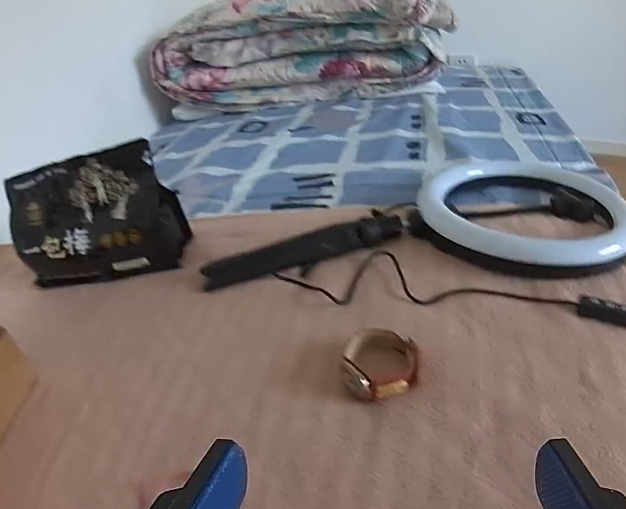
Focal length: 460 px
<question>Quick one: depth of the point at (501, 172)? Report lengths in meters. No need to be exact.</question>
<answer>Approximately 0.55 m.</answer>
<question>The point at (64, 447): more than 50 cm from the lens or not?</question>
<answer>no</answer>
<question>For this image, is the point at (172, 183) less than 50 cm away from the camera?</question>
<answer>no</answer>
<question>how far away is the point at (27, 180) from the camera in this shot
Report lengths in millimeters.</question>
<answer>Its depth is about 478 mm.</answer>
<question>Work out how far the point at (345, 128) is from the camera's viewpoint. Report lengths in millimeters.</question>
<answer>Its depth is about 860 mm.</answer>
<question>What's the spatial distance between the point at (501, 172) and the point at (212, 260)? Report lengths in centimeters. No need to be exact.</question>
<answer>Somewhere around 37 cm.</answer>
